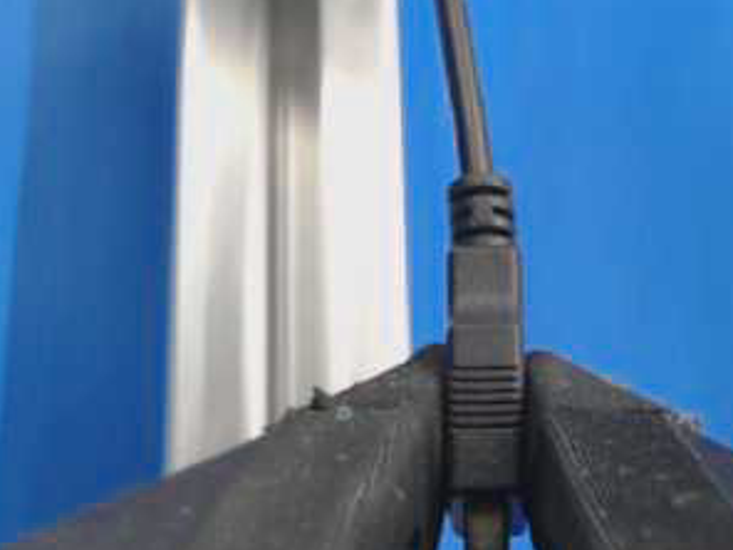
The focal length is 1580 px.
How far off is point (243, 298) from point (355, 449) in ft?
0.304

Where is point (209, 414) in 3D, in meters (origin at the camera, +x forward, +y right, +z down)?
(0.192, -0.019, 0.017)

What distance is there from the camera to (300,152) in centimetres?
21.5

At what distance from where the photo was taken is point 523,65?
252mm

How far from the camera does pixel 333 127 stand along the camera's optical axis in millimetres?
217

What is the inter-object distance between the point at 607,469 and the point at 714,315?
133mm

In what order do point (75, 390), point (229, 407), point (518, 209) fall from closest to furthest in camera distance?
1. point (229, 407)
2. point (75, 390)
3. point (518, 209)

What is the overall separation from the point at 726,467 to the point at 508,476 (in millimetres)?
40

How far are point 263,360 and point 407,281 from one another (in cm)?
3.7

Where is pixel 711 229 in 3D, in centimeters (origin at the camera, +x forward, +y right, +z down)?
(24.1, 5.3, -0.7)

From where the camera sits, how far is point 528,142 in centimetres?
24.5

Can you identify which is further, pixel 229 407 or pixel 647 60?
pixel 647 60

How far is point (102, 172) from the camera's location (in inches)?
9.16

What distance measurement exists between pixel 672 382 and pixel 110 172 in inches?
3.44

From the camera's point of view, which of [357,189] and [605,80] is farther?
[605,80]

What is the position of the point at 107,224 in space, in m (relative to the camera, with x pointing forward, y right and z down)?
(0.228, -0.037, -0.007)

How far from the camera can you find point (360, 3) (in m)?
0.227

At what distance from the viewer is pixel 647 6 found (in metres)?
0.261

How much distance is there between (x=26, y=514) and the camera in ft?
0.676

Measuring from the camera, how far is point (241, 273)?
0.203m

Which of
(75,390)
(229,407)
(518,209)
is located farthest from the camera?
(518,209)

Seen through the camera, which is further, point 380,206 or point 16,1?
point 16,1
